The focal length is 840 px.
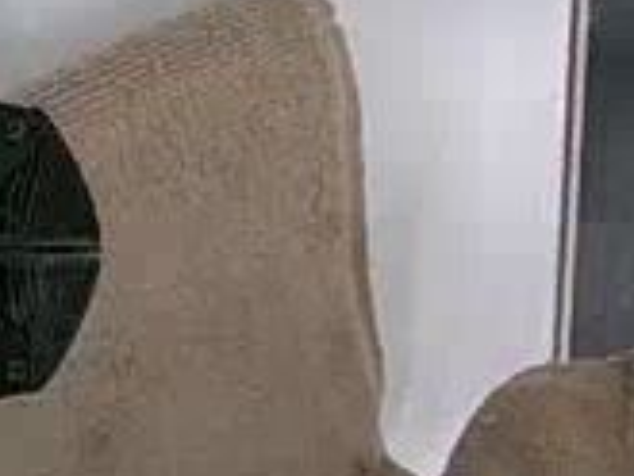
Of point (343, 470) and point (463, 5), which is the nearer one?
point (343, 470)

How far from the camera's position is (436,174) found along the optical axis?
1.295ft

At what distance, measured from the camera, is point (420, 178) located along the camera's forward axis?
38.2cm

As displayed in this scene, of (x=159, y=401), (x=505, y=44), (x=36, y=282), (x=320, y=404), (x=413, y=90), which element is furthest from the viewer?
(x=505, y=44)

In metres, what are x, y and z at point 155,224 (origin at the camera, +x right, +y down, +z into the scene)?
(-0.041, -0.003, 0.220)

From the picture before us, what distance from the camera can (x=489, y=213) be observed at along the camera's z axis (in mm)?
451

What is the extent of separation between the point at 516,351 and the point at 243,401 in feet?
1.021

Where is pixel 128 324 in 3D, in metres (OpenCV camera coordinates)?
(-0.048, 0.023, 0.220)

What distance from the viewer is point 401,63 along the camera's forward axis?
1.153ft

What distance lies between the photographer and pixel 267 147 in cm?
23.9

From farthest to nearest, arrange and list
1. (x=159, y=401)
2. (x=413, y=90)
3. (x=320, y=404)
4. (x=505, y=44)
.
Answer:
(x=505, y=44) → (x=413, y=90) → (x=320, y=404) → (x=159, y=401)

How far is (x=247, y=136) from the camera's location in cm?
23.4

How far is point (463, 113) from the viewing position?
404 millimetres

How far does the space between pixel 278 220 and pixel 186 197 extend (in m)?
0.033

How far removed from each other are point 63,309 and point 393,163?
0.206m

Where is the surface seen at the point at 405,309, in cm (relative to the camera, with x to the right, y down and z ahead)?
(4.3, 3.4, 39.5)

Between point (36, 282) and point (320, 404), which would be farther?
point (320, 404)

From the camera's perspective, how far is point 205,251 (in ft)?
0.762

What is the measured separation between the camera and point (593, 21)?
3071mm

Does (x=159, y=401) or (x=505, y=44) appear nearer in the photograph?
(x=159, y=401)

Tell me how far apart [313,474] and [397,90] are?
0.165m

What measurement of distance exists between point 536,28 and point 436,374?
19.7 centimetres

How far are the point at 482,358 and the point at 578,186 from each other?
9.713ft
